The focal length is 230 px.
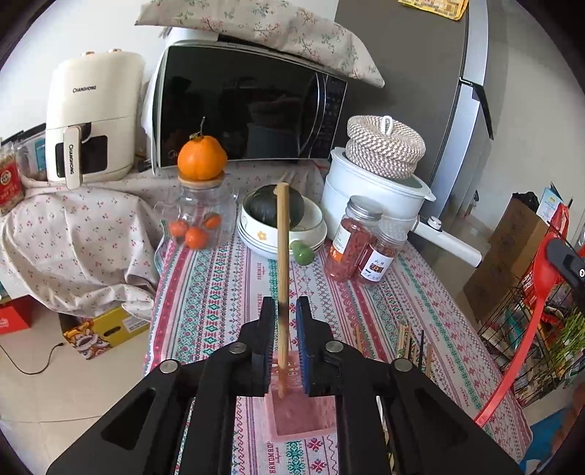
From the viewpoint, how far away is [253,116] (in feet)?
1.36

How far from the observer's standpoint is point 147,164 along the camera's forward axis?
16.64 inches

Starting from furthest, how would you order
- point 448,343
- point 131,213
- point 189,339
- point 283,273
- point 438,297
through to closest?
point 438,297 → point 131,213 → point 448,343 → point 189,339 → point 283,273

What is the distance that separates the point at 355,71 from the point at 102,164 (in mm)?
620

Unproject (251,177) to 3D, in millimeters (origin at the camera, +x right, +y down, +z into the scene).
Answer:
(-85, -173, 537)

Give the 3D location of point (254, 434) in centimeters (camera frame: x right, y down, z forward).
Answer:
(-3.4, 19.9, 17.5)

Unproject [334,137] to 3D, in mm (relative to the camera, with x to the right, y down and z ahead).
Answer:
(135, -304, 561)

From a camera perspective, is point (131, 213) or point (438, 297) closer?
point (131, 213)

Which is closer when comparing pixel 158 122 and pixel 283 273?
pixel 283 273

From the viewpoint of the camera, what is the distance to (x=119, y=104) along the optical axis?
0.28 metres

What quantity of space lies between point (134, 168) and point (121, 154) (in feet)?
0.24

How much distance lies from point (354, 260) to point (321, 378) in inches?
12.51

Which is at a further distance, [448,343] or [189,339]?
[448,343]

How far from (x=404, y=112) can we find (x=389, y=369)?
2.333 ft

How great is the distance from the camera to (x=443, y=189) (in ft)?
1.63

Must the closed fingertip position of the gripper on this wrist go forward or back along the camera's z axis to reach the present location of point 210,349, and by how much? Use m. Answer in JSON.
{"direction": "forward", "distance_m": 0.117}

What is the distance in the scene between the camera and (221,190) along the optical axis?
373 millimetres

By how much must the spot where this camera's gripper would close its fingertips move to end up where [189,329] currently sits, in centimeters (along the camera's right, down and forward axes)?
(-12.6, 7.4, 13.2)

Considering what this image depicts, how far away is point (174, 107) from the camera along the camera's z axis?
307 mm

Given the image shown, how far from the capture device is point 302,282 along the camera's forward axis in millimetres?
377

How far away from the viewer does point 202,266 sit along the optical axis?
0.36 meters

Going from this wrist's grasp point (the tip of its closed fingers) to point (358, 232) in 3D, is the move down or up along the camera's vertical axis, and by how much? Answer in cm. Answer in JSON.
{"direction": "up", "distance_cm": 5.7}

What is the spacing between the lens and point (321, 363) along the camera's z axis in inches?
2.84

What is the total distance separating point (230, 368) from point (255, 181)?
530mm

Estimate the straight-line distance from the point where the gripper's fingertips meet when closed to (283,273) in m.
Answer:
0.02

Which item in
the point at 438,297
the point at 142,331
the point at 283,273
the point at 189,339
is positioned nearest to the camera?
the point at 283,273

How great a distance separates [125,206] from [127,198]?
0.01m
